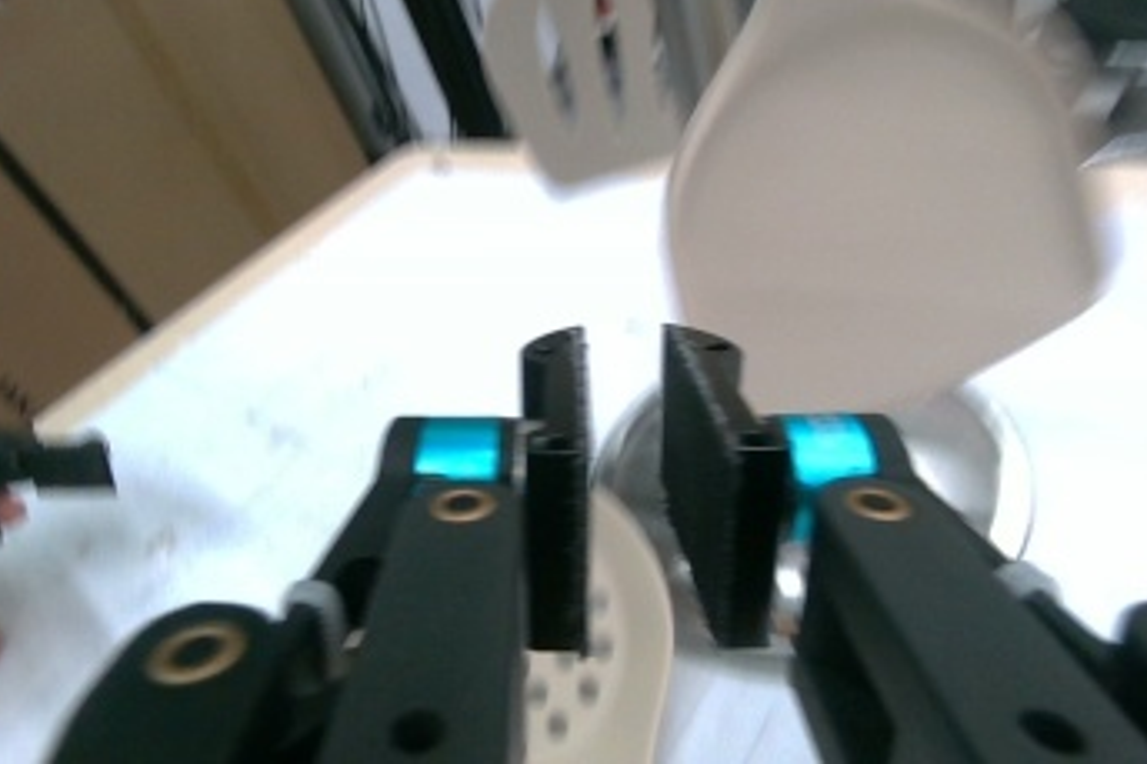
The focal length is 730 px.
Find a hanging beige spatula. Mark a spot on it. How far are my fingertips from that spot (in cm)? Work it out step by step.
Where the fingertips would meet: at (607, 404), depth ≈ 11.2 cm
Hanging beige spatula: at (875, 215), depth ≈ 18.1 cm
Forward = object depth − fingertip depth = 18.1 − 11.2 = 6.9 cm
Right of the fingertips ≈ 7.2 cm
Down from the fingertips ≈ -4.3 cm
Straight-line distance = √(forward² + right² + down²) = √(6.9² + 7.2² + (-4.3)²) = 10.9 cm
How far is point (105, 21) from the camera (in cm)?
159.7
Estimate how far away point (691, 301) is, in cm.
20.0
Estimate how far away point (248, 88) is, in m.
1.820
